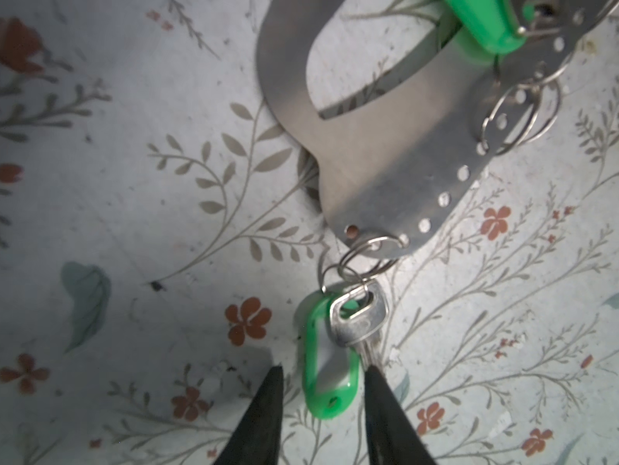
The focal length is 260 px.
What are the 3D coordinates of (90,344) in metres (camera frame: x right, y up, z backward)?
(-0.070, -0.033, -0.087)

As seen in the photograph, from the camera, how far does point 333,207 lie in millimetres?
91

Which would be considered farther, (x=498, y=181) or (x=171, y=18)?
(x=498, y=181)

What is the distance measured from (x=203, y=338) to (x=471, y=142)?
11.7cm

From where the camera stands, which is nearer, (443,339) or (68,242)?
(68,242)

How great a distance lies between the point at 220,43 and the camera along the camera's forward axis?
7.7 centimetres

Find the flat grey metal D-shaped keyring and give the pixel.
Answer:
(385, 161)

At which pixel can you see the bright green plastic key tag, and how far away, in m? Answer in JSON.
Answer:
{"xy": [326, 362], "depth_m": 0.099}

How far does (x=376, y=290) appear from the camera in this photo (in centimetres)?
9.8

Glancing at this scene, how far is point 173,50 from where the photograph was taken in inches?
2.97

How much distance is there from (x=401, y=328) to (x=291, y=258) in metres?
0.054

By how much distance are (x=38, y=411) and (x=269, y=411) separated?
0.256 ft

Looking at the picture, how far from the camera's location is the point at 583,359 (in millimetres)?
129

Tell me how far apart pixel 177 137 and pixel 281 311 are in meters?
0.063

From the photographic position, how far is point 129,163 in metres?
0.079

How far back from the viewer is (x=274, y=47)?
0.079m

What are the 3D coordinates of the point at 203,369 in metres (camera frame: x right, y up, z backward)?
(-0.037, -0.046, -0.095)

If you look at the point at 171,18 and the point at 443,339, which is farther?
the point at 443,339

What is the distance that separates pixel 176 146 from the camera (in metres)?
0.080
